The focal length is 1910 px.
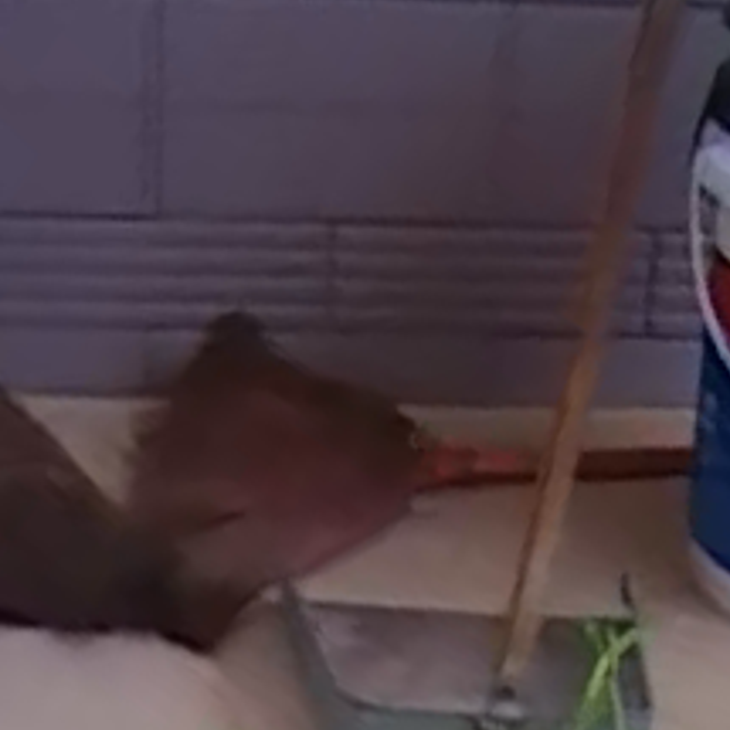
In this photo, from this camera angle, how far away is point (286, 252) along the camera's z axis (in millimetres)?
1588

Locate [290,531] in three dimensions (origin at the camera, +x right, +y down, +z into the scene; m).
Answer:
(-0.054, 0.121, 1.406)

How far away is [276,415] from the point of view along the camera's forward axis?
1.525 meters

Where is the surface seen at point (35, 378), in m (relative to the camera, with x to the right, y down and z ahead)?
(-0.280, 0.011, 1.633)

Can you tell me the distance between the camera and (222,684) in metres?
1.218

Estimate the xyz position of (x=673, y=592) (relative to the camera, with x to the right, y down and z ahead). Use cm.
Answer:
(22.9, 16.8, 142.6)

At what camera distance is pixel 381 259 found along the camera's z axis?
156.8cm

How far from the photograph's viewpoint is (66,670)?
1.270 meters

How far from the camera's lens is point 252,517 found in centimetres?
143.3

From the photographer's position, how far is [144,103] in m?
1.532

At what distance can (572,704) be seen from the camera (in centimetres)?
119.5

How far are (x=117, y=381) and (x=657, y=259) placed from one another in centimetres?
46.1

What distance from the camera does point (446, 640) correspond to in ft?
4.334
